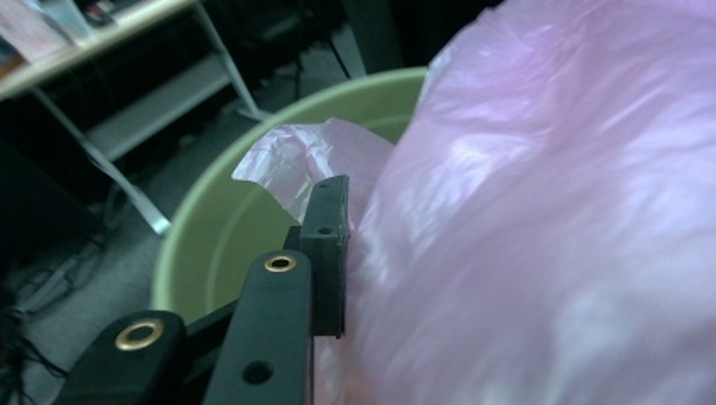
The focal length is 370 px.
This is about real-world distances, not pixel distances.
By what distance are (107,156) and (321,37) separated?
1265 millimetres

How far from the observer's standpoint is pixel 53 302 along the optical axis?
145.0 cm

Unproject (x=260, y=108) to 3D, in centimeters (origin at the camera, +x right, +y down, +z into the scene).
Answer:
(-55.8, -53.9, 210.3)

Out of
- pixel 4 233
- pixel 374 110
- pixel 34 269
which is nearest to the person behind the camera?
pixel 374 110

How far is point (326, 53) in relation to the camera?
2400 mm

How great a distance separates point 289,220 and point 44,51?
4.220 ft

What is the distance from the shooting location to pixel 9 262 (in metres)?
1.49

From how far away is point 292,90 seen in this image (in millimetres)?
2156

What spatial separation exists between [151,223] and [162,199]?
0.630 ft

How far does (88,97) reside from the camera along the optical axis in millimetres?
1564

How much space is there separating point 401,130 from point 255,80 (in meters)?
2.15

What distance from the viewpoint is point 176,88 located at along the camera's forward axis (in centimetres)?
178.6

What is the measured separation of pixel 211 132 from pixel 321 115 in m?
2.03

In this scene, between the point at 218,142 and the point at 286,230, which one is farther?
the point at 218,142

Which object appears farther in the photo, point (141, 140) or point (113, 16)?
point (141, 140)

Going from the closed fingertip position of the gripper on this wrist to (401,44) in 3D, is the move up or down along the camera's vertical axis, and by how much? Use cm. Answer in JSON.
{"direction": "up", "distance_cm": 64.0}

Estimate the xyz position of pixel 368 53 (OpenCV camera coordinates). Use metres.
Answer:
(0.045, -0.607, 1.484)

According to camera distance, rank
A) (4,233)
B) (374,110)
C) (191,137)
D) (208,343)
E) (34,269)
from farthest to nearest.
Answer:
(191,137)
(34,269)
(4,233)
(374,110)
(208,343)

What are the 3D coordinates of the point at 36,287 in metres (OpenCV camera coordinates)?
(-1.350, 0.358, 1.526)

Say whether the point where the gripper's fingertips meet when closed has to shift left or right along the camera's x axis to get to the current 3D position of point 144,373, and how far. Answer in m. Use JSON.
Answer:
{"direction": "left", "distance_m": 0.037}

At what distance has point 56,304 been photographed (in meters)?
1.44

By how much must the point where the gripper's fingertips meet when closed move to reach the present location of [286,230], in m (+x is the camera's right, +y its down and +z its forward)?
(-0.060, 0.012, 0.146)

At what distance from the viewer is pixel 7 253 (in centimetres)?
145.3

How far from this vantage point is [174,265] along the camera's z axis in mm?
174

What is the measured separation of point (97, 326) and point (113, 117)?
2.931ft

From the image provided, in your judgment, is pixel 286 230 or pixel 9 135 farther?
pixel 9 135

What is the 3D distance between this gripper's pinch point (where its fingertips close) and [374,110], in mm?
157
